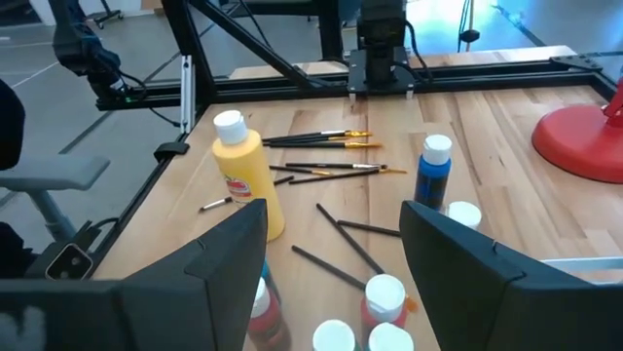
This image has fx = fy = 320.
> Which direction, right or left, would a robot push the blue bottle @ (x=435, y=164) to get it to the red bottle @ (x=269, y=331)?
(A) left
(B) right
A
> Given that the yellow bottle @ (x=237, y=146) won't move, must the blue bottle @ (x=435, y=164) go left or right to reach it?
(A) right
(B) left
B
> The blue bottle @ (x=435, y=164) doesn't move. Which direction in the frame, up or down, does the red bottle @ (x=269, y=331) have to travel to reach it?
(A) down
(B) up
B
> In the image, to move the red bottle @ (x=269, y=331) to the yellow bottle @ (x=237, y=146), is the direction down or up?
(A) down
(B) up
B
